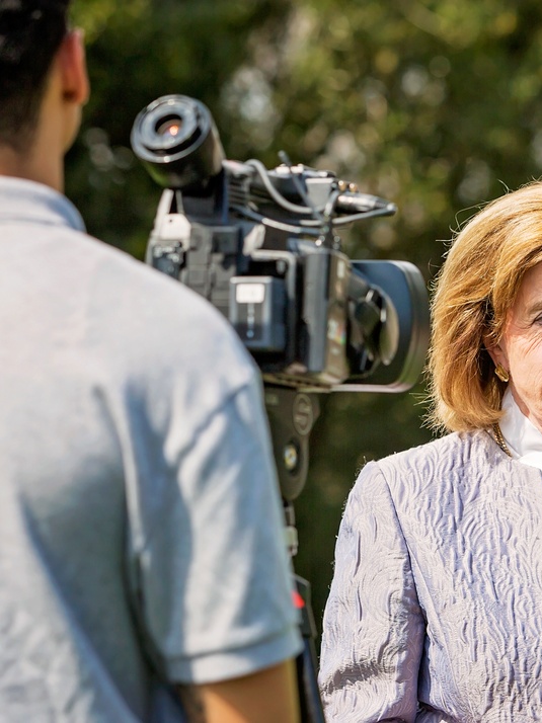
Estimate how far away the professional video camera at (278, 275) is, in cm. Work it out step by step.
Opposite edges: (166, 95), (290, 503)
True size: about 32.9 cm
Apparent size = sqrt((290 - 166)^2 + (503 - 95)^2) = 426 px
Focal length: about 2860 px
Depth = focal length * true size / apparent size = 2860 * 32.9 / 426 = 220.9 cm
